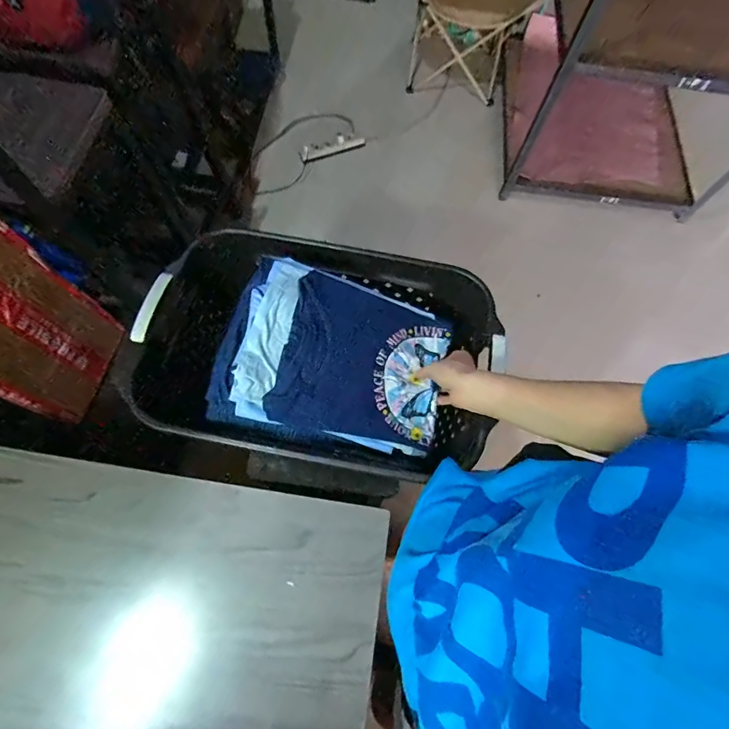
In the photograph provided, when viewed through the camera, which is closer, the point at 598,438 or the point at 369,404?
the point at 598,438

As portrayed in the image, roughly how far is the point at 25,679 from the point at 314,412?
17.69 inches

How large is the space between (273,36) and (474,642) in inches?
87.76

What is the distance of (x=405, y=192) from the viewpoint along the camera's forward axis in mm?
1999

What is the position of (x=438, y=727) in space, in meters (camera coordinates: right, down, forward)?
(0.055, 0.266, 0.299)

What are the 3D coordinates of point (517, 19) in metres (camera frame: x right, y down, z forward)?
(0.701, -1.580, 1.867)

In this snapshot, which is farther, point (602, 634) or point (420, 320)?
point (420, 320)

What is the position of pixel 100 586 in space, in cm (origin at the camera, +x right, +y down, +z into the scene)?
(-32.8, 27.6, 50.6)

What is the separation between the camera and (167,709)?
1.541 ft

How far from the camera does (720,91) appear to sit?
133.7 centimetres

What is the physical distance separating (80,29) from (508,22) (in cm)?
170.8

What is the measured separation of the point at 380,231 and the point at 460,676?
1.935m

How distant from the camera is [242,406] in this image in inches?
22.66

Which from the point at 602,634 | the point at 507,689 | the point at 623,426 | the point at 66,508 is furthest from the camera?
the point at 66,508

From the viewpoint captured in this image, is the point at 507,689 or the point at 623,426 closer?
the point at 507,689

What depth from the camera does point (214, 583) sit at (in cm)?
52.3

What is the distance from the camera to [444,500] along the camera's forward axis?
471 mm

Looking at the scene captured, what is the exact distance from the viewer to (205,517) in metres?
0.547

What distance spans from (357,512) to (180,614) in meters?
0.250

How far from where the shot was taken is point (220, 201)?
5.307 feet

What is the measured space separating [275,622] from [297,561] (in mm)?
73

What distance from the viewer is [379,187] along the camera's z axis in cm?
197.0

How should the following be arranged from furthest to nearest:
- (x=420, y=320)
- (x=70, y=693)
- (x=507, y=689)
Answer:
(x=420, y=320) → (x=70, y=693) → (x=507, y=689)
